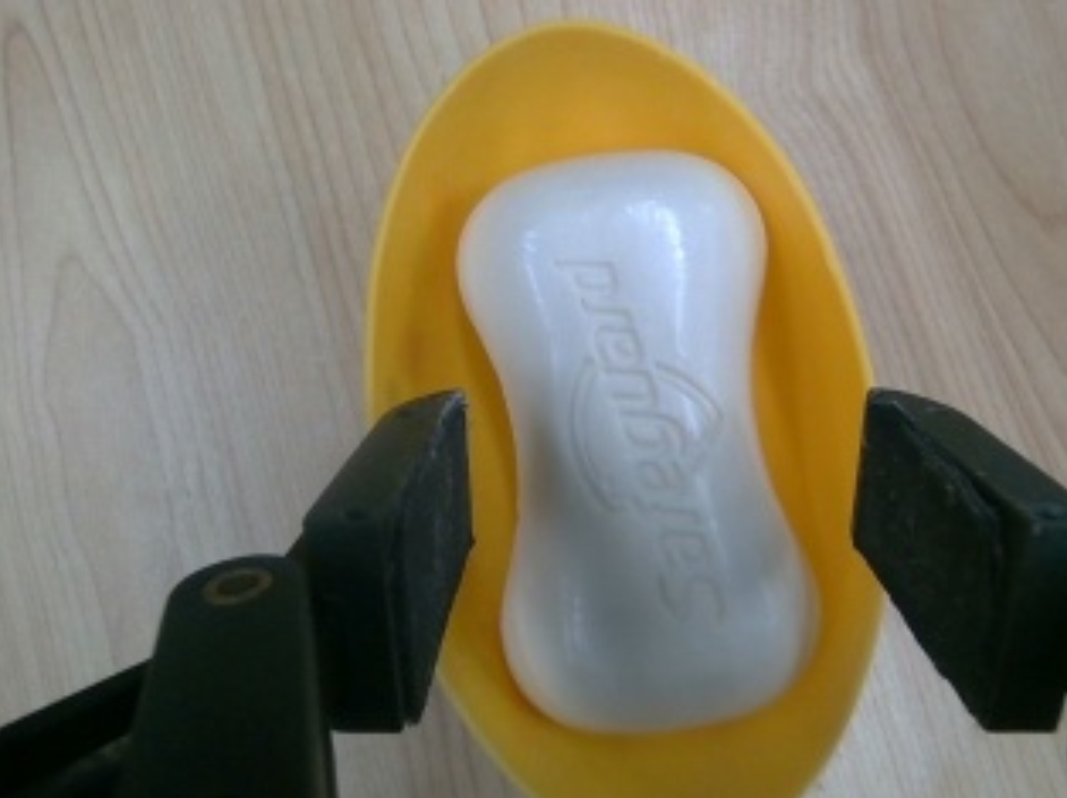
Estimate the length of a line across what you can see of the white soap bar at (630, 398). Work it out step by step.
Real size ≈ 9.0 cm
Endpoints: (600, 156), (672, 729)
Apparent size = sqrt((672 - 600)^2 + (729 - 156)^2) = 578 px
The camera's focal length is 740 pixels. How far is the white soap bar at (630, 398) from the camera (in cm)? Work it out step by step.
Depth = focal length * real size / apparent size = 740 * 9.0 / 578 = 11.5 cm
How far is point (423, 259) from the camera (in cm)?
12.5
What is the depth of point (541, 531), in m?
0.11
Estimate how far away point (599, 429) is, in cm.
11.0
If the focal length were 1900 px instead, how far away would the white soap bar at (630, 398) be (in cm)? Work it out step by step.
Depth = focal length * real size / apparent size = 1900 * 9.0 / 578 = 29.6 cm
